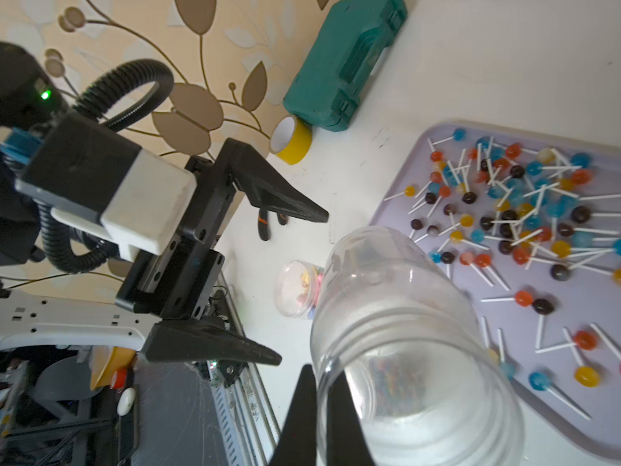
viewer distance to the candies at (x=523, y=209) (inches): 10.6
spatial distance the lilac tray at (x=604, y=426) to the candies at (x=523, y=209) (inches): 6.9
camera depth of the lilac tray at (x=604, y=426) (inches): 8.0
